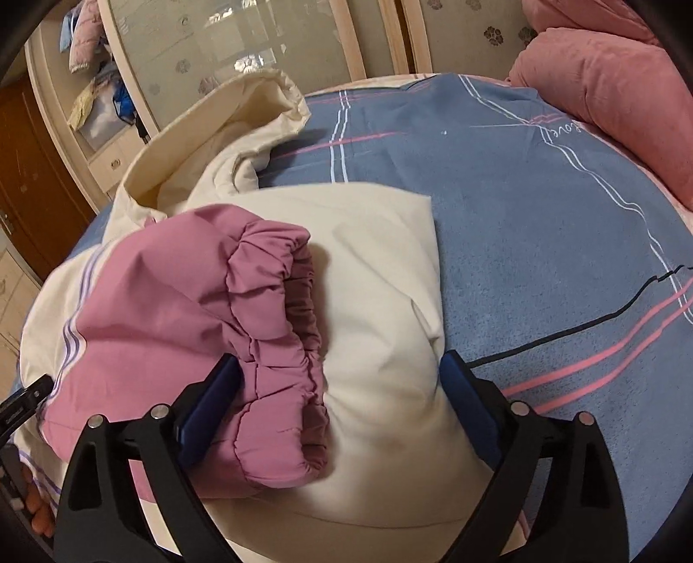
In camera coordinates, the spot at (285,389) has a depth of 3.7 inches.
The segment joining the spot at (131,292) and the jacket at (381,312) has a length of 4.3 inches.
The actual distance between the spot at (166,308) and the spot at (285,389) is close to 2.5 inches.
